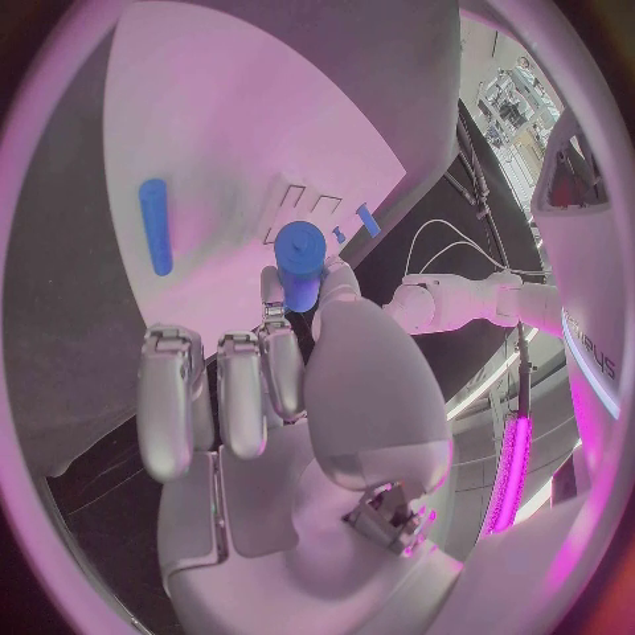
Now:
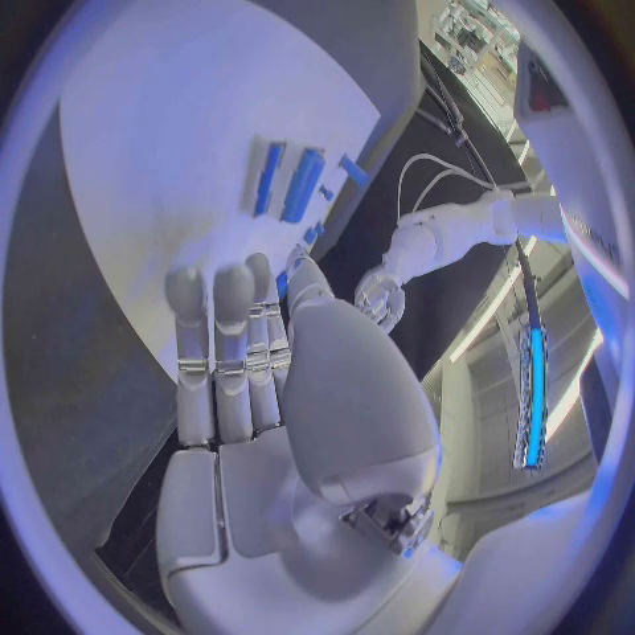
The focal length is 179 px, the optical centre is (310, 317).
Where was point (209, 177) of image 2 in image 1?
[230, 199]
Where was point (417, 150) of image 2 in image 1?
[436, 214]
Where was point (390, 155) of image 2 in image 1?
[410, 213]
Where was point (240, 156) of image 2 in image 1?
[261, 187]
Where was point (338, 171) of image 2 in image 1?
[354, 217]
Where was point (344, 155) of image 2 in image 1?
[363, 204]
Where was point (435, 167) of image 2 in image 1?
[451, 235]
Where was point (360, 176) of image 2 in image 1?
[374, 228]
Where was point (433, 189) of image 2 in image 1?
[444, 256]
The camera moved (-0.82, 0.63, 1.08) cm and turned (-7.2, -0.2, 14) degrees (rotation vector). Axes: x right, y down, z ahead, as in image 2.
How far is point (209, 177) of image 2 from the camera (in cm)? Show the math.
Match in image 1: (230, 199)
Lens distortion: too large to triangulate
Estimated depth ≈ 8.8 cm
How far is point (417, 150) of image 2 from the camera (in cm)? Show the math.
Match in image 1: (436, 214)
Lens distortion: too large to triangulate
Estimated depth ≈ 49.4 cm
